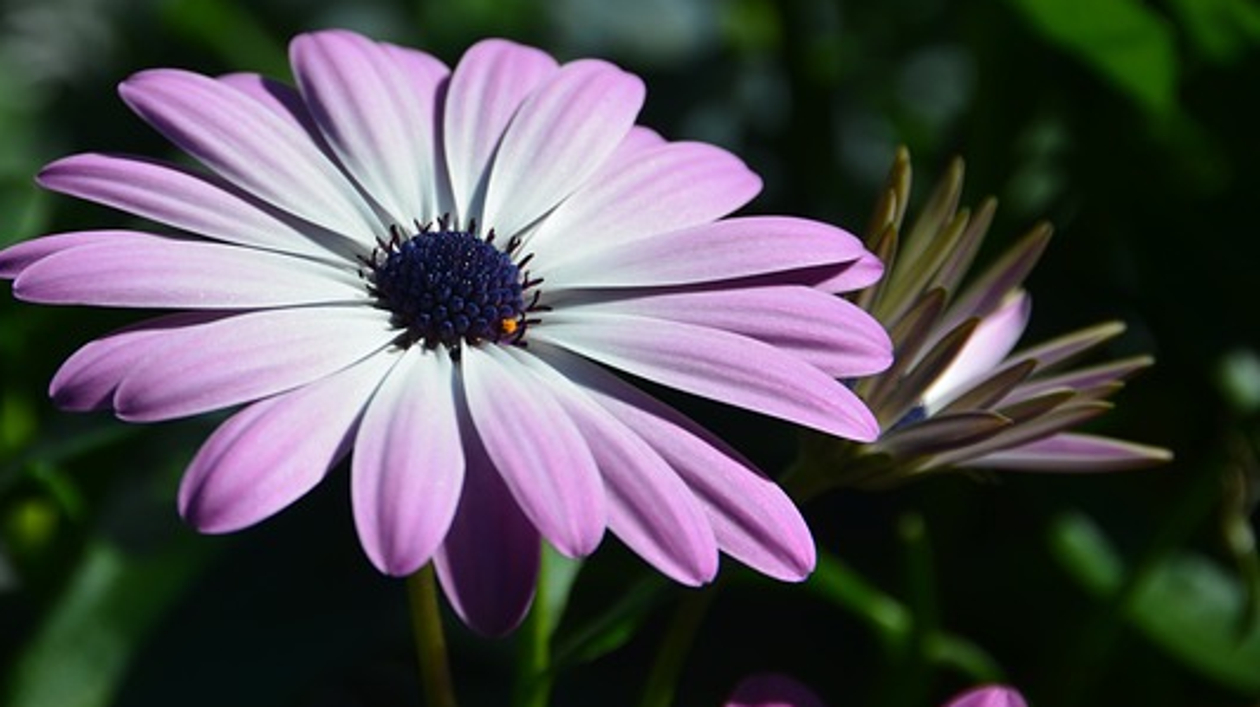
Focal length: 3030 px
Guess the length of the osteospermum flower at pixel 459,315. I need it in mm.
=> around 58 mm
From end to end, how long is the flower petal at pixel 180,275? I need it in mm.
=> It comes to about 22 mm.
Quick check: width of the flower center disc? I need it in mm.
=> About 11 mm across.
